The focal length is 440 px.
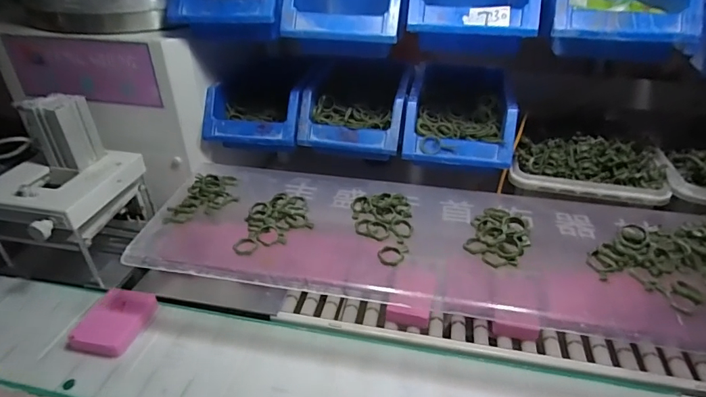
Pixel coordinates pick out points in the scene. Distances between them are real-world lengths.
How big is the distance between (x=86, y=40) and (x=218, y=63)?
146 millimetres

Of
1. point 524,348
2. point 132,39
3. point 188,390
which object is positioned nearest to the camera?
point 188,390

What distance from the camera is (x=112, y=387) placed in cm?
39.7

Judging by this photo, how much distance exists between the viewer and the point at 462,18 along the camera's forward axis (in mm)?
418

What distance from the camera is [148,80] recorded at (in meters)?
0.511

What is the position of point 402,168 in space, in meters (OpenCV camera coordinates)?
(0.083, -0.051, 0.739)

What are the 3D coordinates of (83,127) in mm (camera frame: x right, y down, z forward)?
(-313, -82, 508)

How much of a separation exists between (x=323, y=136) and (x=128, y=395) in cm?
32.7

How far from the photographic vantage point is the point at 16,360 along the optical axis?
16.31 inches

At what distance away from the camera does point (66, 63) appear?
20.92 inches

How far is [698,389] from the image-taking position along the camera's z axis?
402 mm

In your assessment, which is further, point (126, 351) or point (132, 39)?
point (132, 39)

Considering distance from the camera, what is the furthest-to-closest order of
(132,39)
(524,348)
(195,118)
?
(195,118) > (132,39) > (524,348)

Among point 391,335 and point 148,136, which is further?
point 148,136

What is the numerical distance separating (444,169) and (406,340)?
35.1cm

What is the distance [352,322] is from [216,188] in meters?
0.204

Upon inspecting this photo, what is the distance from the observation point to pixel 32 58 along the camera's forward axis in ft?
1.739

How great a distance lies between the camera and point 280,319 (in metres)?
0.469

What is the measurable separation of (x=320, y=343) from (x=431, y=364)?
0.361ft

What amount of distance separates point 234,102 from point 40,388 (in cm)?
37.8

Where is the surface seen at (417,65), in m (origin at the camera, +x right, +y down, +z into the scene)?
(0.088, -0.183, 0.599)

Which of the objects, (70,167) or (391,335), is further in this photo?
(70,167)

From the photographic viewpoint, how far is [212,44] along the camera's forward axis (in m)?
0.543
